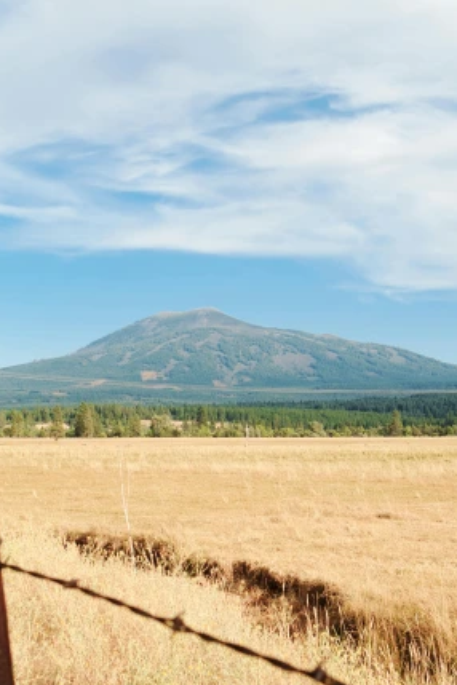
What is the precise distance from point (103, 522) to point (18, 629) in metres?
13.5

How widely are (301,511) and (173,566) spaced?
10.1 meters

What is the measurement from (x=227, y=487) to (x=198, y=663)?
28123 millimetres

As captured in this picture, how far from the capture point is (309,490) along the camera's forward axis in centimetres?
3299

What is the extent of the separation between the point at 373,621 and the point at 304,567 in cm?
357

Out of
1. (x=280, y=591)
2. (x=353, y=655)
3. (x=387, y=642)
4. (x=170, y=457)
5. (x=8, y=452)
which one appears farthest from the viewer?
(x=8, y=452)

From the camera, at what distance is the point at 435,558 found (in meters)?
16.3

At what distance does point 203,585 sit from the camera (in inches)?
534

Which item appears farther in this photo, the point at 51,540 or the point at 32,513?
the point at 32,513

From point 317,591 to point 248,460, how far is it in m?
40.8

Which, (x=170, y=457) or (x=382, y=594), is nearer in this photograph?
(x=382, y=594)

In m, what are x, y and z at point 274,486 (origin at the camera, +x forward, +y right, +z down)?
(35.27, 1.88, 6.01)

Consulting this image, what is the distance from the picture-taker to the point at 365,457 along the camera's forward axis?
5862 centimetres

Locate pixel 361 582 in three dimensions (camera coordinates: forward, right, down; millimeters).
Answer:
(13547, 2124, 3838)

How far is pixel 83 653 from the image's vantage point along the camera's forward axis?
24.1ft

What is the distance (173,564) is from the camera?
1580 centimetres

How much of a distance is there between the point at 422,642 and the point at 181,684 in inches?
198

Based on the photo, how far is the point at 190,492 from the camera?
32757 mm

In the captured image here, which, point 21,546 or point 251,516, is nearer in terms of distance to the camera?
point 21,546

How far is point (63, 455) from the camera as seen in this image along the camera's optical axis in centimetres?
6201

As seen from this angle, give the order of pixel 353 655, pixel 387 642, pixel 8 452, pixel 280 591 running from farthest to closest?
pixel 8 452, pixel 280 591, pixel 387 642, pixel 353 655

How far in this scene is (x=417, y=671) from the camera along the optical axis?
31.8 ft

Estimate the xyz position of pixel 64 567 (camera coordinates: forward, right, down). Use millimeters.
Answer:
(12004, -2305, 3193)
